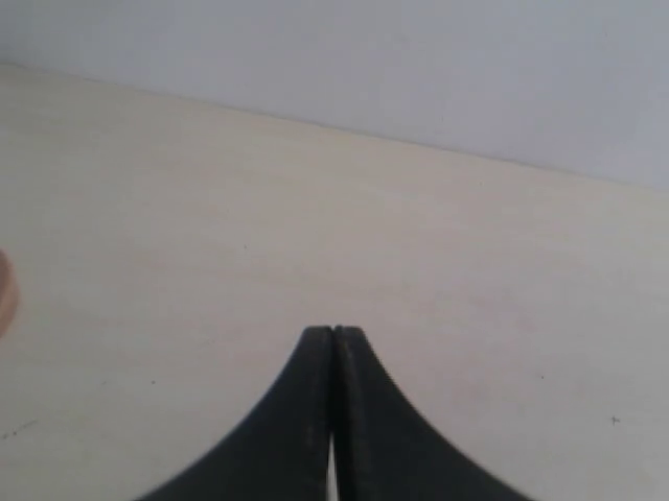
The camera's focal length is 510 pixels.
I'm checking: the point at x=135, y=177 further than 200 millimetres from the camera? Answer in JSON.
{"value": true}
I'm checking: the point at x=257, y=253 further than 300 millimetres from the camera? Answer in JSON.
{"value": true}
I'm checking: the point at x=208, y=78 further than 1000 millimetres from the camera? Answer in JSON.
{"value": false}
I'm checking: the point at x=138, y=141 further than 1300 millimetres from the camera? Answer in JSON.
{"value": false}
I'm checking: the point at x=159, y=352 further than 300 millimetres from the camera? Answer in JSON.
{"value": true}
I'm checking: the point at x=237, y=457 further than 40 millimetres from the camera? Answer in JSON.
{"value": true}
